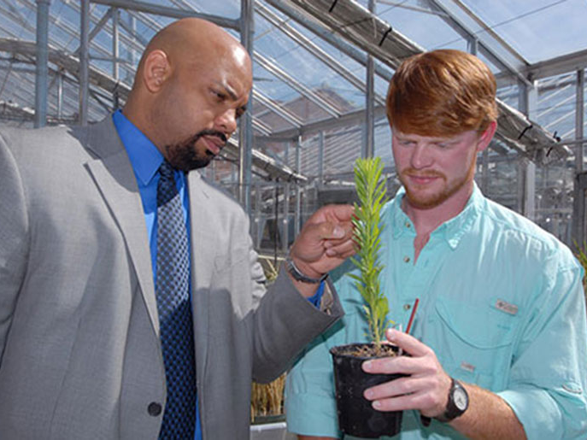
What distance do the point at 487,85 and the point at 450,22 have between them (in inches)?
263

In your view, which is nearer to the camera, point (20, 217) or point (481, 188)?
point (20, 217)

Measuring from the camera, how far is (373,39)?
6.15m

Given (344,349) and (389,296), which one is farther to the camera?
(389,296)

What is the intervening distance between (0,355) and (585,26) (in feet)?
23.5

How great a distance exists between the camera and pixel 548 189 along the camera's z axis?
7.51m

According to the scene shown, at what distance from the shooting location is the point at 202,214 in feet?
4.25

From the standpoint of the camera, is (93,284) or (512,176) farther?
(512,176)

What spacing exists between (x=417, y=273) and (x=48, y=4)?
5222mm

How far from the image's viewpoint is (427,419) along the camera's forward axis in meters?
0.85

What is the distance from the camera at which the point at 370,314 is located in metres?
0.99

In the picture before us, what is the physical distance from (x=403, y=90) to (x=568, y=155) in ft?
23.9

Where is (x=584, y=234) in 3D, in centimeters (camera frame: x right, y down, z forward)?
(383, 19, 714)

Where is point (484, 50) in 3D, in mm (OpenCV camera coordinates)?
(2591, -2300, 7400)

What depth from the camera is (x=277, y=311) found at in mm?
1221

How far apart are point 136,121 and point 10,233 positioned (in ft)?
1.28

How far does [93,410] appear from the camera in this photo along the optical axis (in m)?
1.03

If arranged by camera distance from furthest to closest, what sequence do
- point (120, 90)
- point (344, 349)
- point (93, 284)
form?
point (120, 90) > point (93, 284) > point (344, 349)

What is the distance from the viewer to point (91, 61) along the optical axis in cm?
652

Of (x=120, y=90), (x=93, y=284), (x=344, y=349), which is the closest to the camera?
(x=344, y=349)

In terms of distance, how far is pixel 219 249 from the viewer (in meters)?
1.28

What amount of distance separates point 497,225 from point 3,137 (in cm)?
101

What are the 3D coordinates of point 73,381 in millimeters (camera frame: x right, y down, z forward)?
(-412, 303, 1031)
